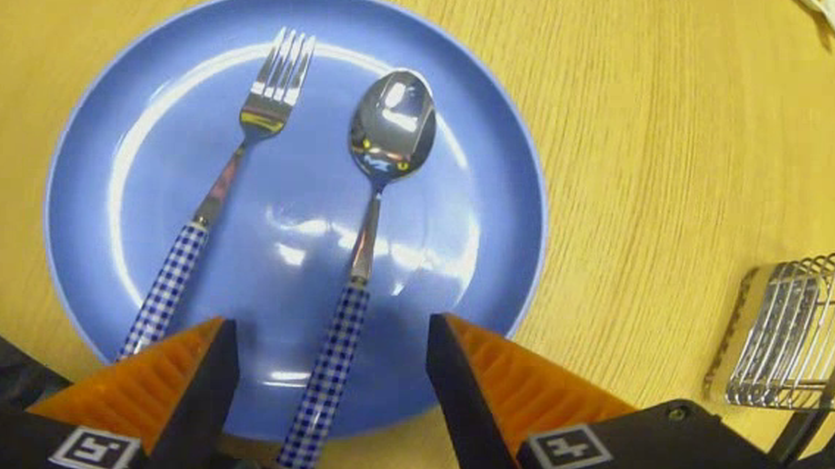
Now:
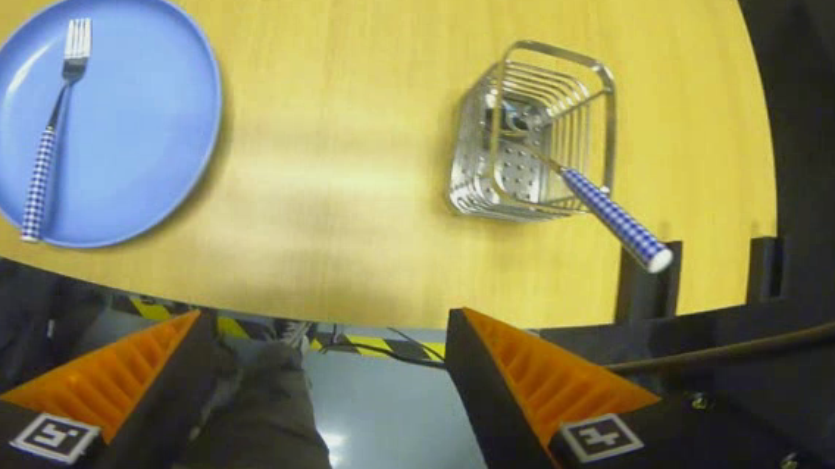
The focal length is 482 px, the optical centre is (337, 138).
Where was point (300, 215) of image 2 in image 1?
hidden
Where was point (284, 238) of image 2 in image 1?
hidden
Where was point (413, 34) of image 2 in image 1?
[723, 171]
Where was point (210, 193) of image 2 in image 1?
hidden
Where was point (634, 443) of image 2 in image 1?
on the gripper
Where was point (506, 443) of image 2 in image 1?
on the gripper
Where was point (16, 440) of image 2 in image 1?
on the gripper
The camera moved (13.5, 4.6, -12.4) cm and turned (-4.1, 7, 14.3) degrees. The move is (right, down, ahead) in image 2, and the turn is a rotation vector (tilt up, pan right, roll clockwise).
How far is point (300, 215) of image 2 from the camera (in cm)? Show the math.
Match in image 1: hidden, so can't triangulate
Depth by eye ≈ 31.8 cm
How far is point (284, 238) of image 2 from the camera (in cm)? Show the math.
Match in image 1: hidden, so can't triangulate
Depth by eye ≈ 31.3 cm
